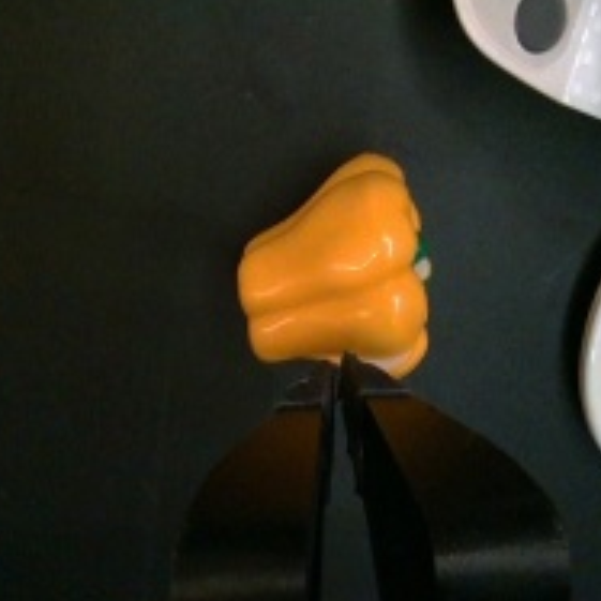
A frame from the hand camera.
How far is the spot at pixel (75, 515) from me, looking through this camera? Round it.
The depth is 21 centimeters.
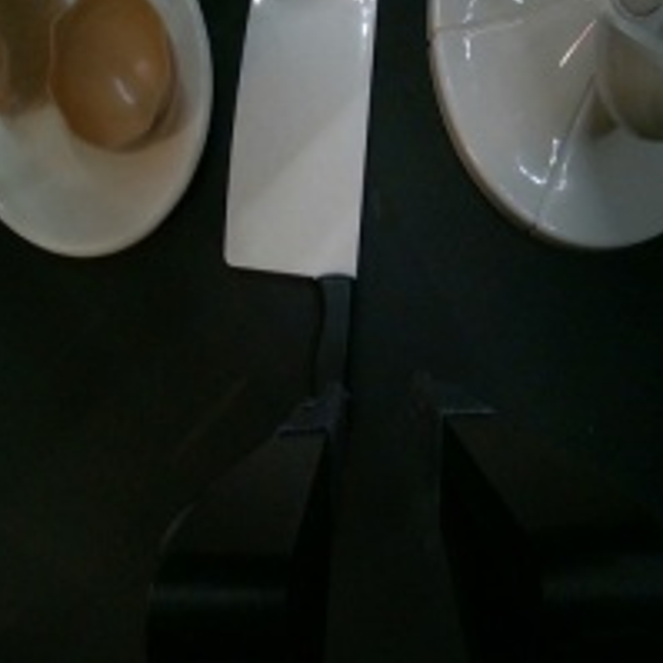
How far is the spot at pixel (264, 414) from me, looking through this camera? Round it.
The depth is 21 centimeters.
